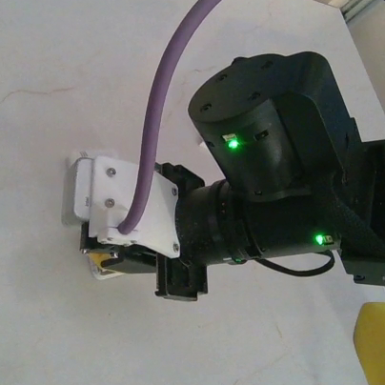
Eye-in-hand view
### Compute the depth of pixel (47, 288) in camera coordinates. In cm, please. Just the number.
32.3

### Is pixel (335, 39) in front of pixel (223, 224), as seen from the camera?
No

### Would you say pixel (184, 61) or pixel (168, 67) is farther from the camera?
pixel (184, 61)

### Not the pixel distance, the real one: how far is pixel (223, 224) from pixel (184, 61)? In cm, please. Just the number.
33.9

